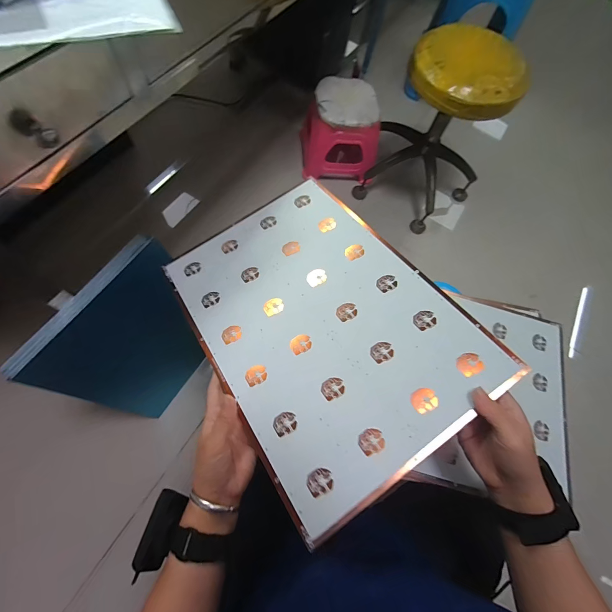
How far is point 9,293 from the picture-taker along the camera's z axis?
0.840 m

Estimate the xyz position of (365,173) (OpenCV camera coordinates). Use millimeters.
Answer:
(216, -482, 1102)

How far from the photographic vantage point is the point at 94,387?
617 mm

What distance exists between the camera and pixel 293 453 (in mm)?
330

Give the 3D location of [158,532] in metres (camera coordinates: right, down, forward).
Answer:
(-0.157, 0.240, 0.320)

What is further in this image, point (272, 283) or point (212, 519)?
point (272, 283)

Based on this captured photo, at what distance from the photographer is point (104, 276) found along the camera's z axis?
20.52 inches

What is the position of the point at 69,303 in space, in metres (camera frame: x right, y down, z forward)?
(-0.386, -0.005, 0.493)

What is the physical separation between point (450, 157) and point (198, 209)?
930 mm

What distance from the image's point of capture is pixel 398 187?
3.662ft

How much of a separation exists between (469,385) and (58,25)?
0.510 m

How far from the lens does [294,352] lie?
0.382 m

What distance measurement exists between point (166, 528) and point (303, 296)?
11.94 inches

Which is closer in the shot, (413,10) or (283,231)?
(283,231)

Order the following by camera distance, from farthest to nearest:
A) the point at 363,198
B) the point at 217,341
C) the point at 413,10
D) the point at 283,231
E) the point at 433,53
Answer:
the point at 413,10 > the point at 363,198 > the point at 433,53 > the point at 283,231 > the point at 217,341

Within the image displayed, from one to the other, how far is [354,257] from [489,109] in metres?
0.657

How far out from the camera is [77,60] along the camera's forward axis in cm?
33.1

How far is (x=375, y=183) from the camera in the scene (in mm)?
1115

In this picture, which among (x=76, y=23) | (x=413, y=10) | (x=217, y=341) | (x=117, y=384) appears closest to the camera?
(x=76, y=23)

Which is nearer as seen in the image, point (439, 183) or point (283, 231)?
point (283, 231)

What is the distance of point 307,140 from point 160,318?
0.839 meters

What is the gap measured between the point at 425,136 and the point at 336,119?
0.316 metres

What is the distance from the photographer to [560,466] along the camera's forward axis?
424 mm
